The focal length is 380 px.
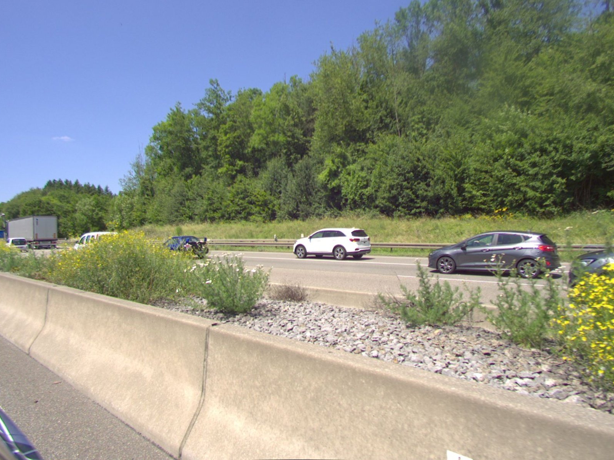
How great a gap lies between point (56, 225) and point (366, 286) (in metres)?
47.3

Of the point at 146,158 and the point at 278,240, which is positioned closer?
the point at 278,240

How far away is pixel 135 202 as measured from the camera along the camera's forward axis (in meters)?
59.7

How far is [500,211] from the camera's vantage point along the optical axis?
25.9 metres

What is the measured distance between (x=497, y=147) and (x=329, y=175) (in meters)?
13.8

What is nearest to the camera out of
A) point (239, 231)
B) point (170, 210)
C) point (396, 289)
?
point (396, 289)

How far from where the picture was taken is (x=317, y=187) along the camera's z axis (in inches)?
1484

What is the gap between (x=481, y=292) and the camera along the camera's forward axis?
9.05 metres

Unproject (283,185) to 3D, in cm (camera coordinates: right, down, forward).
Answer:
(-252, -449, 3990)

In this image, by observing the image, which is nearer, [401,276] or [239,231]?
[401,276]

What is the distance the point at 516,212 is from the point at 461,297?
20353 millimetres

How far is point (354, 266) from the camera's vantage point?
17201 mm

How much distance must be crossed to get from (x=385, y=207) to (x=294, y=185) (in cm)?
1111

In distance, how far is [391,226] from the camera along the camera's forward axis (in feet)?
95.7

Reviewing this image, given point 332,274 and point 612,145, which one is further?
point 612,145

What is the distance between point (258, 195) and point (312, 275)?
28121 mm

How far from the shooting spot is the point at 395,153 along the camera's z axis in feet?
105

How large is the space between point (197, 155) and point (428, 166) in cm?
4747

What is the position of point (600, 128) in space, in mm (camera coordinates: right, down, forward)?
(17152, -5747, 22613)

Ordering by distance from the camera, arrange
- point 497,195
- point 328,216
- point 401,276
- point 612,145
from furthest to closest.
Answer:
point 328,216 → point 497,195 → point 612,145 → point 401,276

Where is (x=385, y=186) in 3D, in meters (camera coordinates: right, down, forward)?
(6.22, -3.34, 30.58)

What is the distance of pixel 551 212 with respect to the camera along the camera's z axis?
24353 millimetres

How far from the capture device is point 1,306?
627 cm
